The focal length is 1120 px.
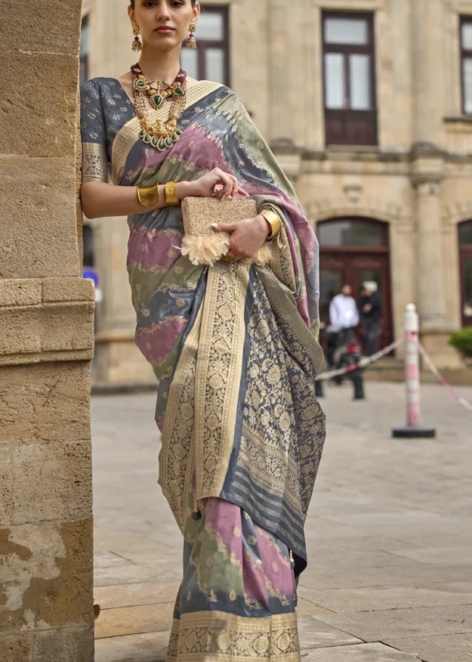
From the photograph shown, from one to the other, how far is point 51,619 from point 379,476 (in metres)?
5.86

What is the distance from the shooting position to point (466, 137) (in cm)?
2620

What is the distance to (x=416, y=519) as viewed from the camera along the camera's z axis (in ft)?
21.8

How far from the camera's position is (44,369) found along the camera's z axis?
10.5 ft

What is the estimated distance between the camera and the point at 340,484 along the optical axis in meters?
8.37

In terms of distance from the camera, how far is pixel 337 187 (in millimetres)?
25376

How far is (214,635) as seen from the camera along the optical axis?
9.95 ft

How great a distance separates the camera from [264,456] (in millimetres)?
3241

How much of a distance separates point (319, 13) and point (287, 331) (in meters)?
23.4

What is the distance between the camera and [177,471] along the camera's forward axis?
327cm

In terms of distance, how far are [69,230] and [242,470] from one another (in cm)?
87

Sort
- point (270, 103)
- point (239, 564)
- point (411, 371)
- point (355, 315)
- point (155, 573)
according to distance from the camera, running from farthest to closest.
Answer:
1. point (270, 103)
2. point (355, 315)
3. point (411, 371)
4. point (155, 573)
5. point (239, 564)

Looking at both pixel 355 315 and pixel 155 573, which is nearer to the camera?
pixel 155 573

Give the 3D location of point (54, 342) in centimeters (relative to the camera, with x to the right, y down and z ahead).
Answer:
(-52, 3, 319)

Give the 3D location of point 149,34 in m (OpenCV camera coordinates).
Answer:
(-0.27, -0.92, 3.48)

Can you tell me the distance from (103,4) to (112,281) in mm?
6069

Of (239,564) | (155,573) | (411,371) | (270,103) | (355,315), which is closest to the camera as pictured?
(239,564)

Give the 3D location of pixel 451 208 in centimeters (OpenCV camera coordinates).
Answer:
(499, -284, 2589)

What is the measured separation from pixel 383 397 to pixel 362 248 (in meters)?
8.65

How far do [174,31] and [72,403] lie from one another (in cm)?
120

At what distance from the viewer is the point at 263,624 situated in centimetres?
309

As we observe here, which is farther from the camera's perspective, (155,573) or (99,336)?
(99,336)

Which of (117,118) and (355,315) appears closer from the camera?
(117,118)
